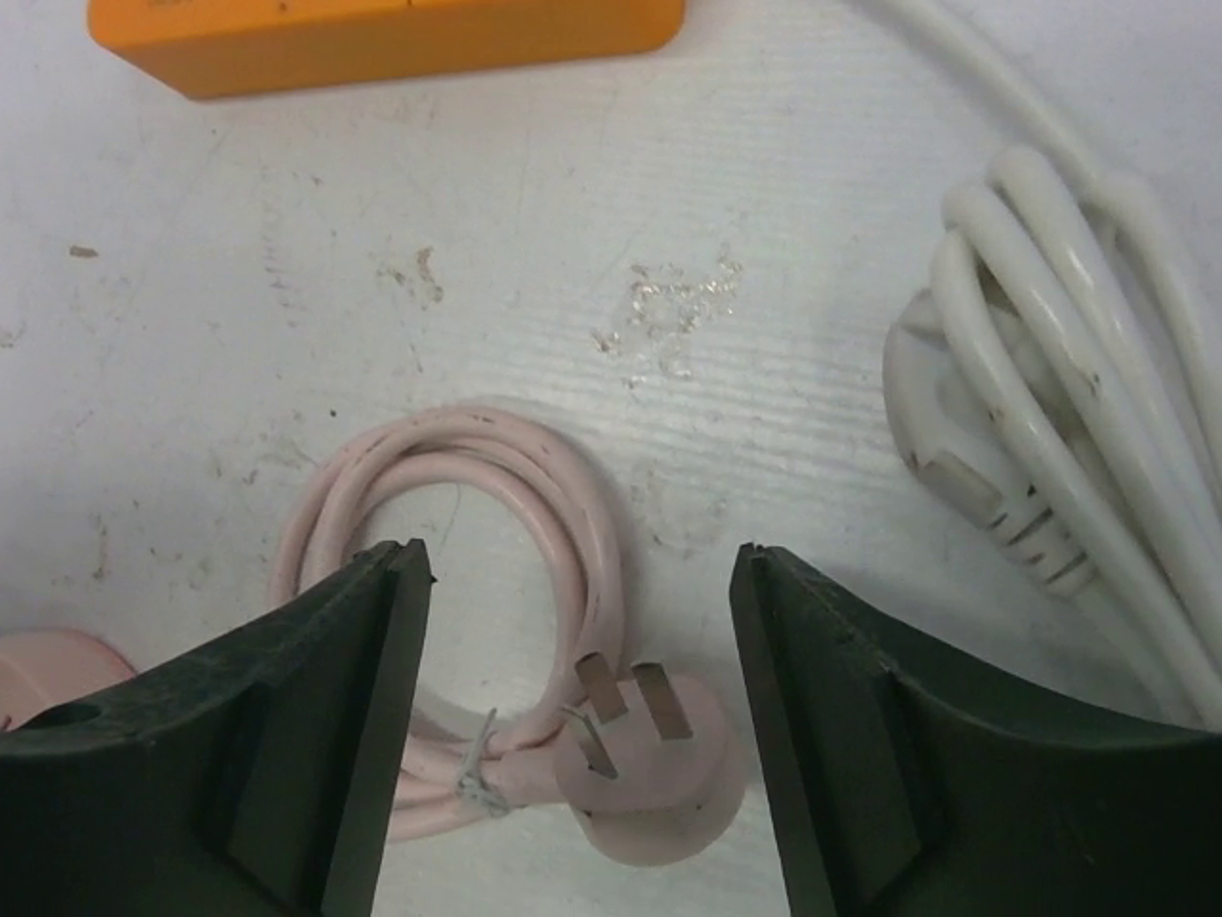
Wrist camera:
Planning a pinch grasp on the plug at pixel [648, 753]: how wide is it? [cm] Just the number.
3.7

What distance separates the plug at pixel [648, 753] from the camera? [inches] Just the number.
6.1

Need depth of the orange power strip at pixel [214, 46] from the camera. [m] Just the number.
0.210

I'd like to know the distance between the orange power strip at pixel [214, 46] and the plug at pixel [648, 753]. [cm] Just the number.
20.1

